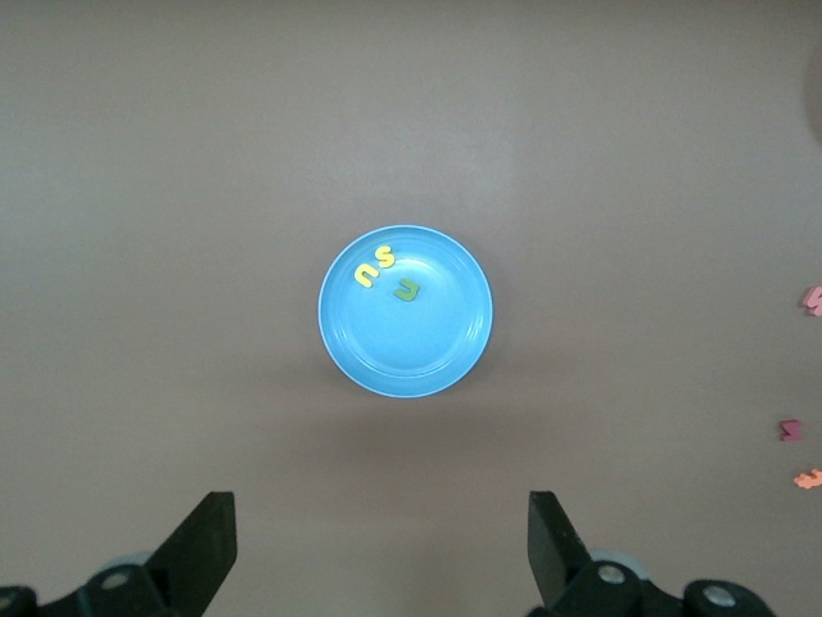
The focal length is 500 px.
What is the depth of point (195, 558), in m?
0.12
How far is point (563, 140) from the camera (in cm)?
56.0
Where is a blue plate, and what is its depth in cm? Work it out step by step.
Position in the image: (406, 309)
Edges: (319, 311), (492, 311)
Span in pixels = 492 − 319 = 173 px
Physical span ≈ 19.6 cm
Depth = focal length × physical span / span in pixels = 500 × 19.6 / 173 = 56.6 cm
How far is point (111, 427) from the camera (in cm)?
61.0
